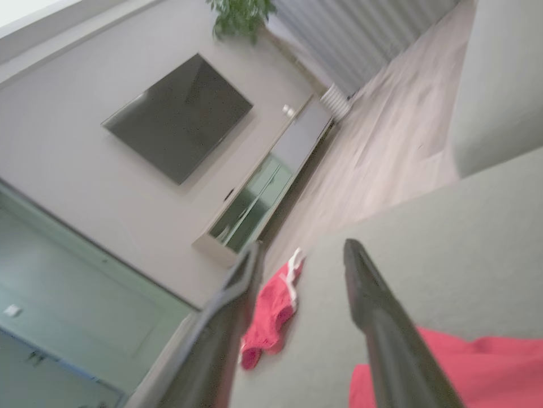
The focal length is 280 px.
the point at <533, 388> range from camera (cm) = 15.7
camera range gap the point at <60, 389> over the point at <542, 298> (cm) = 249.0
3D distance between the point at <542, 298> and the point at <70, 186> (cm) = 266.5
depth reading for the point at <116, 243> (cm) = 223.3
range to the point at <70, 186> (cm) = 222.3
camera range to the point at <395, 259> (cm) = 39.1
straight-line distance the point at <305, 279> to the point at <116, 243> (cm) = 206.4
